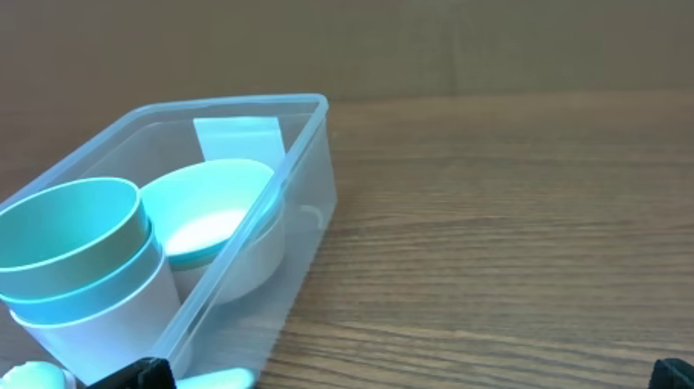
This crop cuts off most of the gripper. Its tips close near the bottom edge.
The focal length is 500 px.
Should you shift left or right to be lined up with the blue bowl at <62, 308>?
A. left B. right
A.
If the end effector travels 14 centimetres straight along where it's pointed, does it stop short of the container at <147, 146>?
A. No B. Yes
B.
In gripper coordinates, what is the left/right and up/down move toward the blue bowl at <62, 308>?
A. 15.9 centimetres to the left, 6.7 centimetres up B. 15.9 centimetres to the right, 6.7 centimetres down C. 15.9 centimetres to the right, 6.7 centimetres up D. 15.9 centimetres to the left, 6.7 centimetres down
D.
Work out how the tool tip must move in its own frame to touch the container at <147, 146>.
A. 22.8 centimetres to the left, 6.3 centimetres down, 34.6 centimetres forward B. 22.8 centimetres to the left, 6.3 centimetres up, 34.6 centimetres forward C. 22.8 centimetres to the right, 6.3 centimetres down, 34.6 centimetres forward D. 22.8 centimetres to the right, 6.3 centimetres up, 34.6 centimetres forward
A.
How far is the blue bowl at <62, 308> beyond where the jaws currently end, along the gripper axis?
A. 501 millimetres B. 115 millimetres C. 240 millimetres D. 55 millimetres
B.
